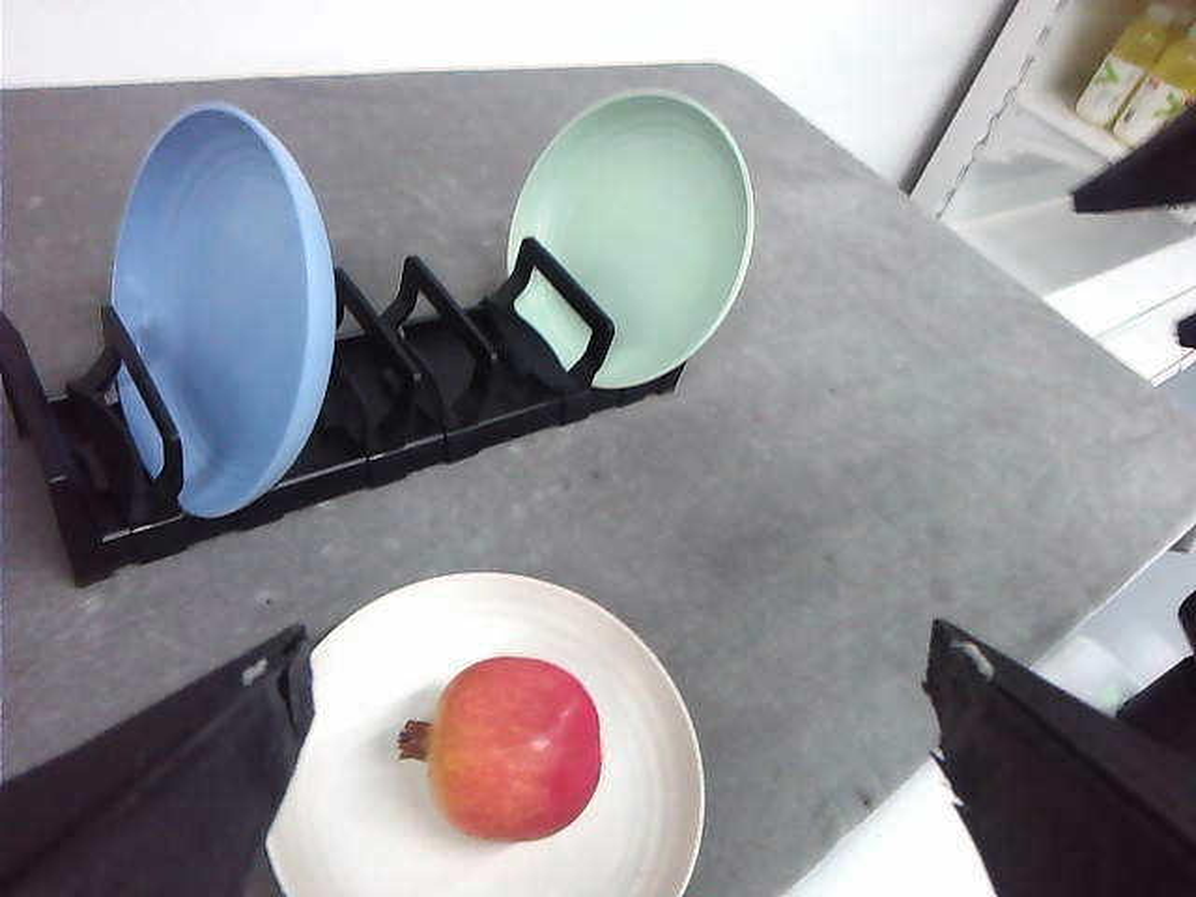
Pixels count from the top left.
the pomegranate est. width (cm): 8
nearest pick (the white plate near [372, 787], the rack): white plate
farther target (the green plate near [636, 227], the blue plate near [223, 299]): green plate
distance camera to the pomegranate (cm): 36
